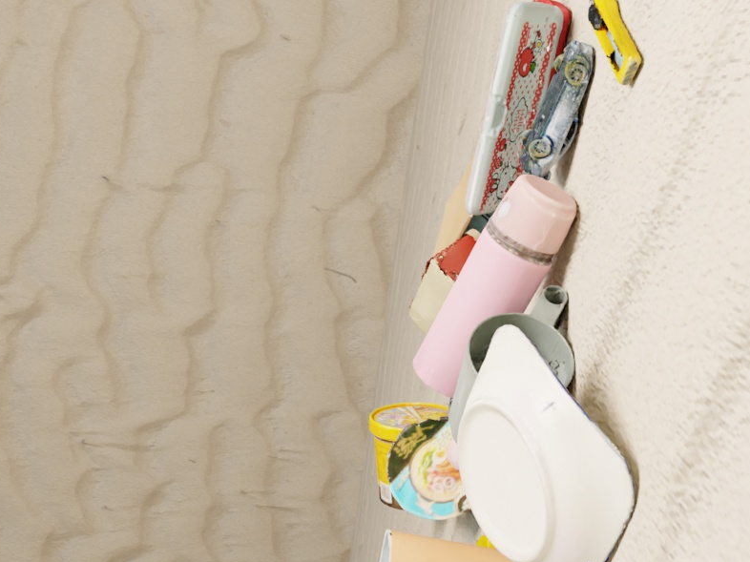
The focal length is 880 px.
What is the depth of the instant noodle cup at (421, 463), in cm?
97.7
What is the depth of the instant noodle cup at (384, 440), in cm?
114.5
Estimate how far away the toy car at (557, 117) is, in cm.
75.4
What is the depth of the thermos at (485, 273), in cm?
75.8
